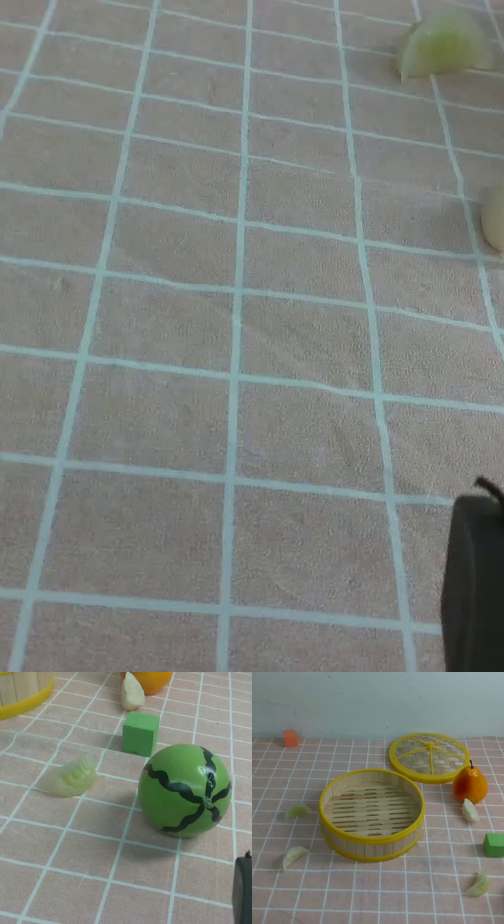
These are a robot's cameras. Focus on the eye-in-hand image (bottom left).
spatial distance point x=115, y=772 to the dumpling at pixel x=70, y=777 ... 5.6 centimeters
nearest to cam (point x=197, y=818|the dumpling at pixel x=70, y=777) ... point x=197, y=818
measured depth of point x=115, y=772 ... 33.8 centimeters
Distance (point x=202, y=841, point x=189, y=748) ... 8.5 centimeters
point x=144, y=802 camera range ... 25.2 centimeters
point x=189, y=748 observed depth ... 24.5 centimeters
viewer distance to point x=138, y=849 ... 26.5 centimeters
